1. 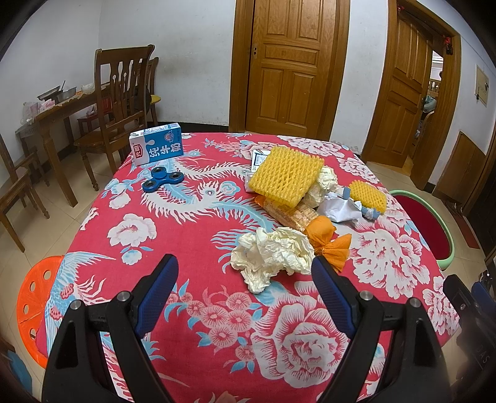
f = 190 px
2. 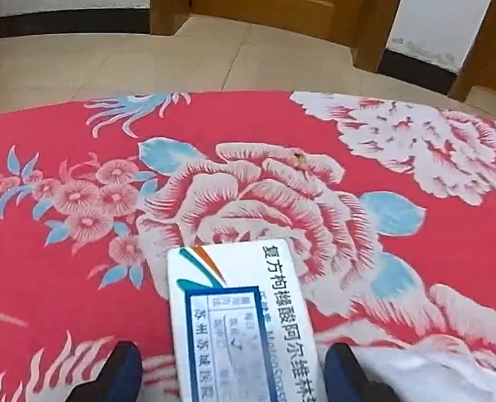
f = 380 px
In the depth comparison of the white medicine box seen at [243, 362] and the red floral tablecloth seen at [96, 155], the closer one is the white medicine box.
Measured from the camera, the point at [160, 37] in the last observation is 150.7 cm away.
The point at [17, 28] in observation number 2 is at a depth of 149.1 cm.
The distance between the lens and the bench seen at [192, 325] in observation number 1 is 14.2 cm.
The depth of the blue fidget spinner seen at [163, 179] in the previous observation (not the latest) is 29.4 cm.
